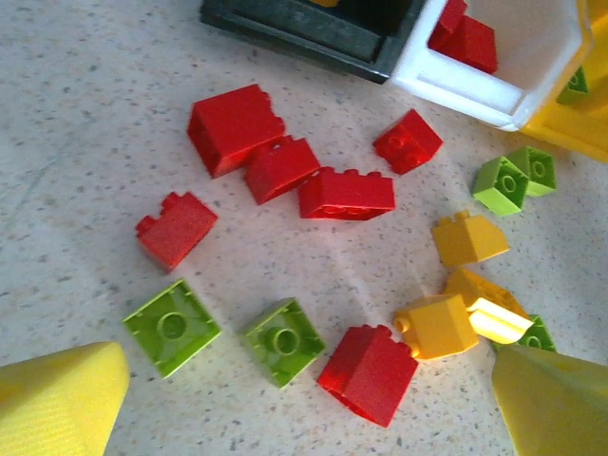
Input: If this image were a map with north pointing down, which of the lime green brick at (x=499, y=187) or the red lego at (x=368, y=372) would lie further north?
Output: the red lego
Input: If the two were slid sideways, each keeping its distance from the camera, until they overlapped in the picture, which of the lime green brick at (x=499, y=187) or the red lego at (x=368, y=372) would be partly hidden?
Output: the lime green brick
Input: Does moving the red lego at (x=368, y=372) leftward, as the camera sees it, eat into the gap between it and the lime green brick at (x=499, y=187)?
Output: no
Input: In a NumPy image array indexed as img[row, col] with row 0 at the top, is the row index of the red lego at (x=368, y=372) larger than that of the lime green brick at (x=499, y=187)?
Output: yes
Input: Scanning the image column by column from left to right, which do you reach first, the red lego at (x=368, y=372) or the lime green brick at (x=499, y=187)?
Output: the red lego
